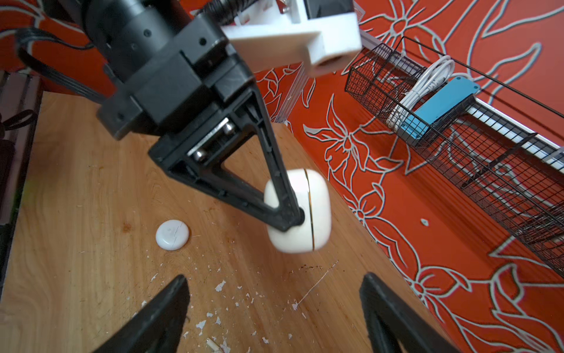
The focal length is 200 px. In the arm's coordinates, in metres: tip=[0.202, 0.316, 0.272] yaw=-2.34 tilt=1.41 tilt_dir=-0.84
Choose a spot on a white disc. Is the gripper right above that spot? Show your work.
White disc: at (173, 235)
Going straight down, the gripper lands: below the picture
Error right in the picture ≈ -0.074 m
Error up in the picture ≈ 0.155 m
Picture right, in the arm's axes = (cos(yaw), sin(yaw)) = (cos(-2.34), sin(-2.34)) = (-0.696, -0.718)
Picture up, in the arm's axes = (-sin(yaw), cos(yaw)) = (0.718, -0.696)
Move = error right × picture right + error up × picture up = -0.074 × (-0.696, -0.718) + 0.155 × (0.718, -0.696) = (0.163, -0.055) m
Target = tip + move = (0.202, 0.316) + (0.163, -0.055) = (0.365, 0.261) m
Length of the move = √(0.163² + (-0.055)²) = 0.172 m
Lined up (within 0.02 m)? 0.172 ≥ 0.02, so no
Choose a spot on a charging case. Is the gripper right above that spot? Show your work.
Charging case: at (317, 211)
Going straight down, the gripper lands: below the picture
Error right in the picture ≈ 0.027 m
Error up in the picture ≈ 0.044 m
Picture right, in the arm's axes = (cos(yaw), sin(yaw)) = (cos(-2.34), sin(-2.34)) = (-0.696, -0.718)
Picture up, in the arm's axes = (-sin(yaw), cos(yaw)) = (0.718, -0.696)
Move = error right × picture right + error up × picture up = 0.027 × (-0.696, -0.718) + 0.044 × (0.718, -0.696) = (0.013, -0.050) m
Target = tip + move = (0.202, 0.316) + (0.013, -0.050) = (0.215, 0.266) m
Length of the move = √(0.013² + (-0.050)²) = 0.052 m
Lined up (within 0.02 m)? 0.052 ≥ 0.02, so no
